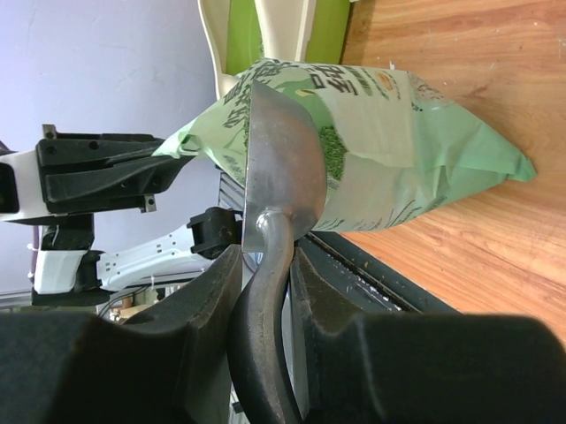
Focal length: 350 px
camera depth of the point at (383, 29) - 410 mm.
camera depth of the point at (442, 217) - 347 mm.
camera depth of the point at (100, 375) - 39 mm.
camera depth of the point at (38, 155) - 276 mm.
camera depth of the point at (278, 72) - 203 mm.
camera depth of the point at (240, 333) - 94 mm.
